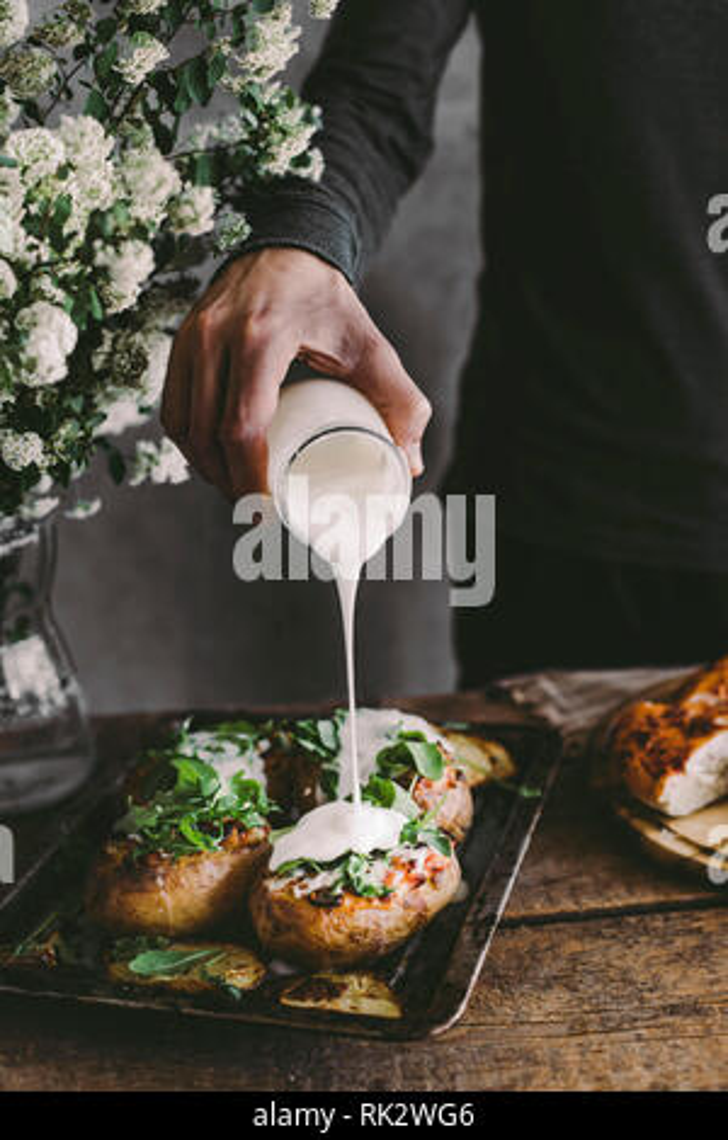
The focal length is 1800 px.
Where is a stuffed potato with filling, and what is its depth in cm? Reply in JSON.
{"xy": [183, 840], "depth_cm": 77.9}
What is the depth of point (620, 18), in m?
0.973
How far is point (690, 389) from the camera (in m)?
1.018
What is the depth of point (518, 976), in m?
0.760
